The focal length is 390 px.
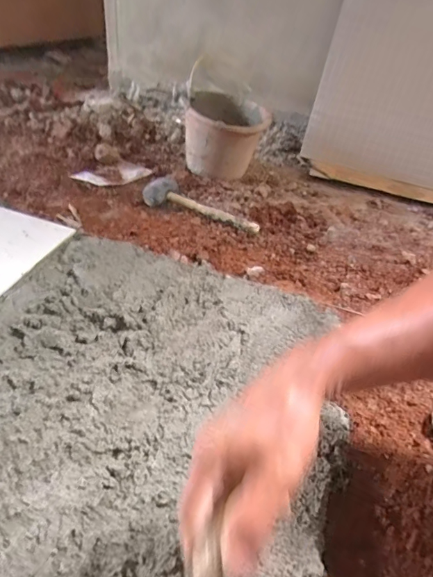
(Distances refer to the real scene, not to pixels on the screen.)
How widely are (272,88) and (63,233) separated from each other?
0.978 metres

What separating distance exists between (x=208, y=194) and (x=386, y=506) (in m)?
0.828

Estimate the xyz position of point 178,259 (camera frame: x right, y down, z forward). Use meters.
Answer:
(-0.083, -0.064, 0.858)

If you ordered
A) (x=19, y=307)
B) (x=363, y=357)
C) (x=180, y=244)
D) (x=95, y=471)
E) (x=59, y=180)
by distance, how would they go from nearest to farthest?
(x=363, y=357) → (x=95, y=471) → (x=19, y=307) → (x=180, y=244) → (x=59, y=180)

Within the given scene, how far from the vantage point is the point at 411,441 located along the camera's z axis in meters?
0.593

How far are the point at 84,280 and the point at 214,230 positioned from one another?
341mm

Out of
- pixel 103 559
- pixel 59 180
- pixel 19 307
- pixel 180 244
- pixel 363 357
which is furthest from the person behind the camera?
pixel 59 180

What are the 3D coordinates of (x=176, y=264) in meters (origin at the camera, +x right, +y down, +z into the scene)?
(-0.084, -0.051, 0.815)

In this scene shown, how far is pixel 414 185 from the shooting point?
1.213m

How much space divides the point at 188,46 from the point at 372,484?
5.169ft

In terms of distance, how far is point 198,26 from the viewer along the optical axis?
143.3 cm

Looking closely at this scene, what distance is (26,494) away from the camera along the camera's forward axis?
0.463 m

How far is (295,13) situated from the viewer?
4.182 feet

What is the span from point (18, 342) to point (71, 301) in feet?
0.380

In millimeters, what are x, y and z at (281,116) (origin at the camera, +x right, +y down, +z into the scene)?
(244, -644, 1459)

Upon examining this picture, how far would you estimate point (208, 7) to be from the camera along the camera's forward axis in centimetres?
136.1

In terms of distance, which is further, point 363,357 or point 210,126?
point 210,126

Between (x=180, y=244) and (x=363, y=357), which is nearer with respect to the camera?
(x=363, y=357)

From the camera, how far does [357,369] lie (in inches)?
10.28

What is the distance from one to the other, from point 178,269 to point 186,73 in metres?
1.127

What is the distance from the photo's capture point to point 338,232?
1.023 metres

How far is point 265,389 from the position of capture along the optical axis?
0.817 feet

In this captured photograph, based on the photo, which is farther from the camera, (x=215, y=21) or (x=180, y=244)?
(x=215, y=21)
